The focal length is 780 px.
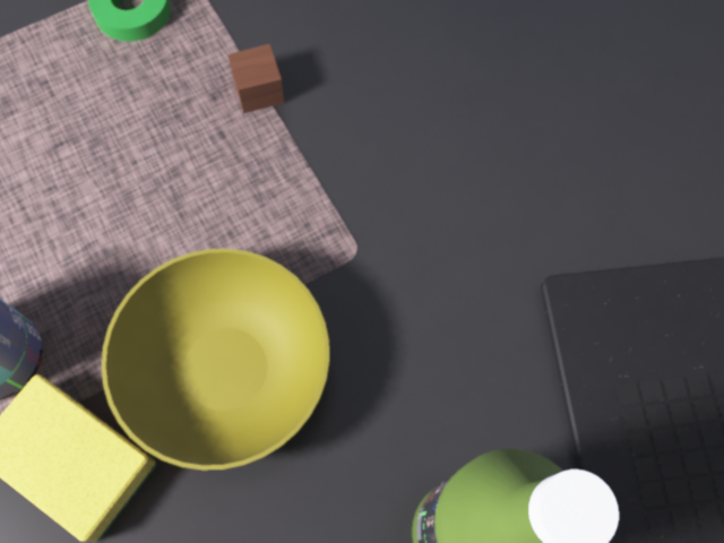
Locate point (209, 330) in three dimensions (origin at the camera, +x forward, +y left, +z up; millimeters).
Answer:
(622, 122, -48)

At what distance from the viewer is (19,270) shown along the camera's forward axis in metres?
0.640

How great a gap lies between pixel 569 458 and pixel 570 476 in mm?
316

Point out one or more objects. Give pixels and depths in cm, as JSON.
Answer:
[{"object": "sponge", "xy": [65, 459], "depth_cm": 55.5}, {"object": "bowl", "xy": [215, 359], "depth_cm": 61.5}, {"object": "block", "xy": [256, 78], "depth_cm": 66.6}]

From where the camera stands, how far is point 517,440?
23.75 inches

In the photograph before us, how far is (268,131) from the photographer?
69.1 cm

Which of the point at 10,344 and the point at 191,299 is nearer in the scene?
the point at 10,344

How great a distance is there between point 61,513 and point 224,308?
190 mm

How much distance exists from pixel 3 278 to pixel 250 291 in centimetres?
20.7

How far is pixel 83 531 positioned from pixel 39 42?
444 millimetres

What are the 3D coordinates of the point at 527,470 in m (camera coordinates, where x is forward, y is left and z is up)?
(0.380, -0.081, -0.097)

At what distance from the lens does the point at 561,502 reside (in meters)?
0.297

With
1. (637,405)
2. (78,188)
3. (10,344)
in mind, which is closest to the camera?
(10,344)

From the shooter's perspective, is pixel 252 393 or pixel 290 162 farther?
pixel 290 162

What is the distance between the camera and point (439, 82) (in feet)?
2.343

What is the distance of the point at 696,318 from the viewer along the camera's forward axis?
2.062 ft

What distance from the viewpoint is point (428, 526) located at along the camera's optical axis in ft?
1.544

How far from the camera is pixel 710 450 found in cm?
59.1
